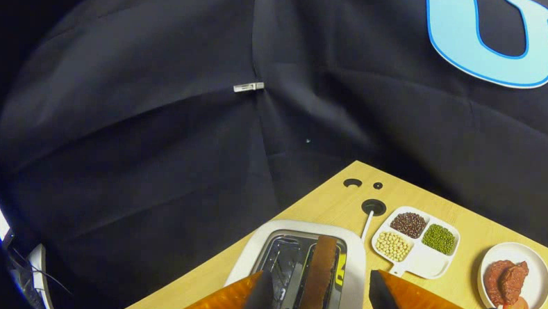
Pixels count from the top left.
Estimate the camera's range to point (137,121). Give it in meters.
I'd say 0.554 meters.
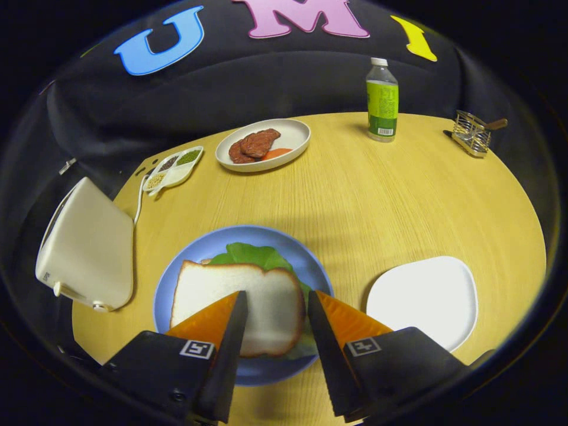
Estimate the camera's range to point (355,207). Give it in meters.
I'd say 0.247 meters.
